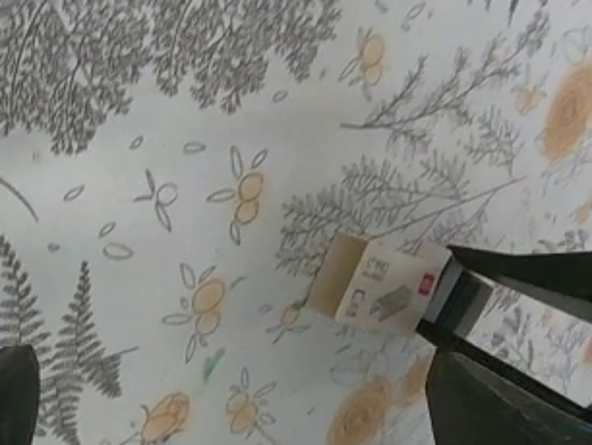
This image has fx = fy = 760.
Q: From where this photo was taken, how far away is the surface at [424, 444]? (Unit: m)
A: around 0.391 m
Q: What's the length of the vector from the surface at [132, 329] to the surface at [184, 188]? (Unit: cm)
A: around 4.5 cm
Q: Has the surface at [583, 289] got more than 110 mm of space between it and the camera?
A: yes
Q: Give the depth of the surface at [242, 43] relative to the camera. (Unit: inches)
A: around 8.3 in
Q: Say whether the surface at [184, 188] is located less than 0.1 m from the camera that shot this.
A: no
